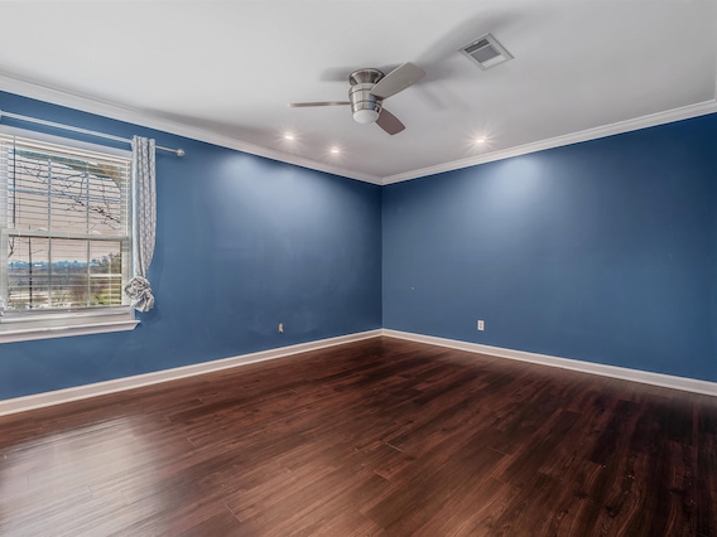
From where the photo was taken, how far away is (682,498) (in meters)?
1.76

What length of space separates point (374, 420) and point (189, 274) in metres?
2.46

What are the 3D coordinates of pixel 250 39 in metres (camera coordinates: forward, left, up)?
(2.26, 0.72, 1.52)

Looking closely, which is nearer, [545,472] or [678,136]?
[545,472]

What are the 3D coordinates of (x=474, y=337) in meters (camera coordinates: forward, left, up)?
(4.77, -1.57, -0.94)

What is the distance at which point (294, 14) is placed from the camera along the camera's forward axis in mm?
2033

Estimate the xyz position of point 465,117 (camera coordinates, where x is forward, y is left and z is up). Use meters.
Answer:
(3.49, -1.07, 1.51)

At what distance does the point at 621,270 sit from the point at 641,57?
207 cm

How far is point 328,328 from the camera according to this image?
198 inches

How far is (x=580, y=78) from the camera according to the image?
2.80 metres

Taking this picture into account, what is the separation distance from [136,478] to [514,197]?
460 cm

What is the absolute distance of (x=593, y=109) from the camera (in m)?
3.34

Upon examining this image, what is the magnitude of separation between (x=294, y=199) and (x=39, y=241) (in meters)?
2.66

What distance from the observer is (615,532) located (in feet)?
5.01

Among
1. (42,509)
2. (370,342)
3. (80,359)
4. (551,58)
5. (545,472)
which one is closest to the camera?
(42,509)

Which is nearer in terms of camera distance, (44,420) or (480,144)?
(44,420)

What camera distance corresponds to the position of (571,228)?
402 centimetres

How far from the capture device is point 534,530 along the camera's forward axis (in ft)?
5.04

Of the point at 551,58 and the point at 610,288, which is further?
the point at 610,288

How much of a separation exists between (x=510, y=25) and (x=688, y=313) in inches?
124

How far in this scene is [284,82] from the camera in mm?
2782

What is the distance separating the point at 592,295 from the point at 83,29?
4998 mm

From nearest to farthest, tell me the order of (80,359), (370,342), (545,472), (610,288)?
(545,472) → (80,359) → (610,288) → (370,342)
